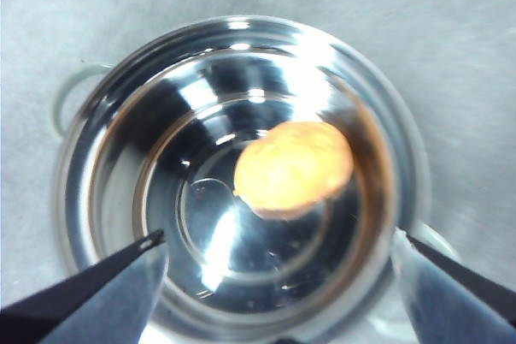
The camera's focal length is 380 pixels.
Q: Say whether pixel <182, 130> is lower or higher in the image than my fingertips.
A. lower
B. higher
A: B
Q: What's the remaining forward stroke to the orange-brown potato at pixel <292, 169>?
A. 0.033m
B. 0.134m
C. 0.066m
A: B
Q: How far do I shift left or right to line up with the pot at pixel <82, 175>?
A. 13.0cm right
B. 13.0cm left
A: B
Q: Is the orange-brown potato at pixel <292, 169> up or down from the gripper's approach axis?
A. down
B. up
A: A
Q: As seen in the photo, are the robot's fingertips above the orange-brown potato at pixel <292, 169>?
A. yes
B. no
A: B
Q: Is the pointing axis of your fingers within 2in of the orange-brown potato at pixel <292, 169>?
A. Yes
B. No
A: A
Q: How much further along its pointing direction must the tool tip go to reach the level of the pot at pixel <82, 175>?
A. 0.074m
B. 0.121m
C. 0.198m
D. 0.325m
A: B
